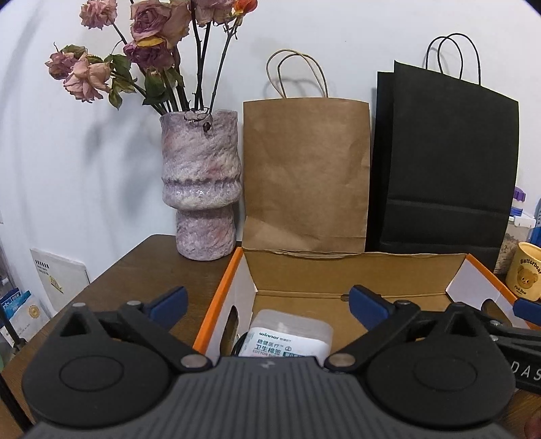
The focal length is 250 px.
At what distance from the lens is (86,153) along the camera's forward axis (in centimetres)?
52.0

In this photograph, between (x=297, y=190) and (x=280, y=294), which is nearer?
(x=280, y=294)

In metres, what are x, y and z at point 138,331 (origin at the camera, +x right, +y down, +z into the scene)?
(-0.044, 0.035, 0.071)

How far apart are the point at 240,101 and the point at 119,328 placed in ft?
1.441

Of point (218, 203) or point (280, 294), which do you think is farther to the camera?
point (218, 203)

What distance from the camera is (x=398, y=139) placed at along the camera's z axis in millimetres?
303

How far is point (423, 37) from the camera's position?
31.3 centimetres

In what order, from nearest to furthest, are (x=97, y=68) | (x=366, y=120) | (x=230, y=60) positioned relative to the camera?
(x=97, y=68) → (x=366, y=120) → (x=230, y=60)

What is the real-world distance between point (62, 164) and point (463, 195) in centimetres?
95.1

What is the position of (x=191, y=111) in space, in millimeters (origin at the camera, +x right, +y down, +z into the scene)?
(-112, -163, 324)

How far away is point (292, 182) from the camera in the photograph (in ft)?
1.305

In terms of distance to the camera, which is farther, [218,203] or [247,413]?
[218,203]

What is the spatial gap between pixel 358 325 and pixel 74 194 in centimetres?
76.6

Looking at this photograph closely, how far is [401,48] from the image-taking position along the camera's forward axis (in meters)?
0.334

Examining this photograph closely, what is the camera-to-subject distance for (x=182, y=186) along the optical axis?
363mm

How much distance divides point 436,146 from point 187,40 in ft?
1.608

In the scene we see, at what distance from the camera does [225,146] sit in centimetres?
36.5

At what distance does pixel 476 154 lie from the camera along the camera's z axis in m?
0.280

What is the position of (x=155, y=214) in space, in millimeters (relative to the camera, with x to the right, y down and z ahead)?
(-263, -25, 543)

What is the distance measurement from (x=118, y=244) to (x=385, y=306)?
2.243ft

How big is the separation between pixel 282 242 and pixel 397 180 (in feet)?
0.688

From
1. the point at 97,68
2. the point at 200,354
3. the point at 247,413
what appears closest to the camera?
the point at 247,413

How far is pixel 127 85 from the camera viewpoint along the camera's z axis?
304 mm
